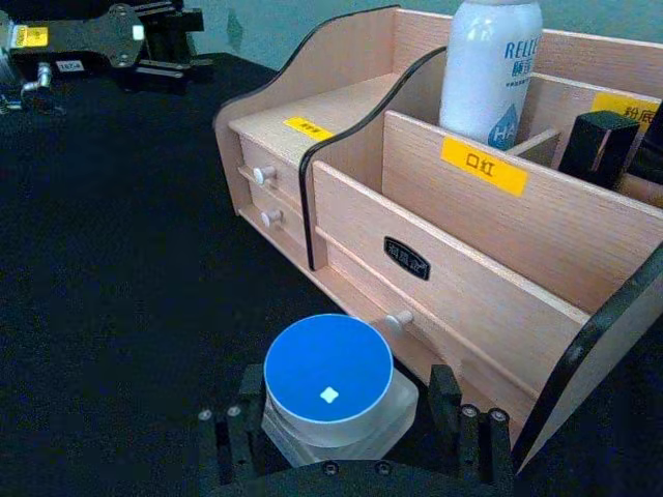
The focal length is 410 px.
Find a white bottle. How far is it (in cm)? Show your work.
Location: (495, 33)
Edge pixels: (448, 57), (528, 77)
Size in the image = √((528 − 448)² + (77 − 57)²) = 82 px
Physical size ≈ 4.1 cm
Depth = focal length × physical size / size in the image = 410 × 4.1 / 82 = 20.5 cm
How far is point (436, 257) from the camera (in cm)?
18.2
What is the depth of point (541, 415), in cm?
14.7
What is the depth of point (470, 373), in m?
0.20
